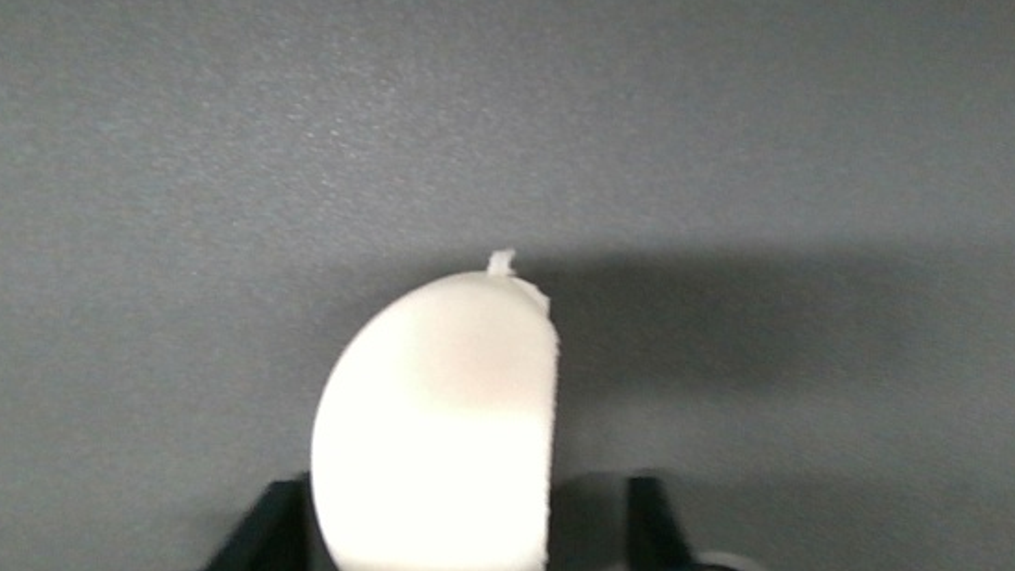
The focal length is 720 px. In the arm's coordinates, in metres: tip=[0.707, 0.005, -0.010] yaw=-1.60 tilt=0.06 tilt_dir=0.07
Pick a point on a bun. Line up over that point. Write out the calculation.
Bun: pixel (438, 455)
Where the gripper would land: (468, 539)
Offset right in the image ≈ 0.000 m
Offset up in the image ≈ 0.036 m
Image right, in the arm's axes = (cos(yaw), sin(yaw)) = (cos(-1.60), sin(-1.60)) = (-0.029, -1.000)
Image up, in the arm's axes = (-sin(yaw), cos(yaw)) = (1.000, -0.029)
Move = offset right × image right + offset up × image up = 0.000 × (-0.029, -1.000) + 0.036 × (1.000, -0.029) = (0.036, -0.001) m
New position = tip + move = (0.707, 0.005) + (0.036, -0.001) = (0.743, 0.004) m
Distance to move = √(0.036² + (-0.001)²) = 0.036 m
Lined up before moving (within 0.02 m)? 0.036 ≥ 0.02, so no
